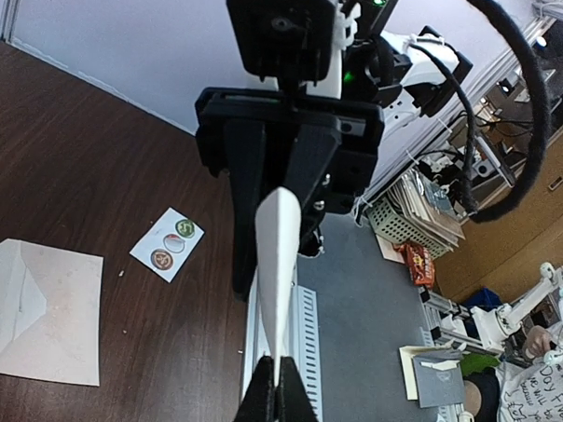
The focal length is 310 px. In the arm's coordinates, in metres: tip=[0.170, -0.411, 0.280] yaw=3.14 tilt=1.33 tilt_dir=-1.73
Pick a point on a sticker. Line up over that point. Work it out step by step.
Sticker: pixel (174, 242)
Where the gripper would land: below the picture
Error right in the picture ≈ -0.008 m
Error up in the picture ≈ 0.261 m
Picture right, in the arm's axes = (cos(yaw), sin(yaw)) = (cos(3.14), sin(3.14)) = (-1.000, 0.002)
Picture up, in the arm's axes = (-sin(yaw), cos(yaw)) = (-0.002, -1.000)
Move = error right × picture right + error up × picture up = -0.008 × (-1.000, 0.002) + 0.261 × (-0.002, -1.000) = (0.007, -0.261) m
New position = tip + move = (0.170, -0.411) + (0.007, -0.261) = (0.177, -0.672) m
Length of the move = √(0.007² + (-0.261)²) = 0.261 m
Lined up already (within 0.02 m)? 0.261 ≥ 0.02, so no
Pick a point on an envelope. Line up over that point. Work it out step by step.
Envelope: pixel (32, 293)
Where the gripper would land: below the picture
Error right in the picture ≈ -0.152 m
Error up in the picture ≈ 0.103 m
Picture right, in the arm's axes = (cos(yaw), sin(yaw)) = (cos(3.14), sin(3.14)) = (-1.000, 0.002)
Picture up, in the arm's axes = (-sin(yaw), cos(yaw)) = (-0.002, -1.000)
Move = error right × picture right + error up × picture up = -0.152 × (-1.000, 0.002) + 0.103 × (-0.002, -1.000) = (0.152, -0.103) m
New position = tip + move = (0.170, -0.411) + (0.152, -0.103) = (0.322, -0.514) m
Length of the move = √(0.152² + (-0.103)²) = 0.184 m
Lined up already (within 0.02 m)? 0.184 ≥ 0.02, so no
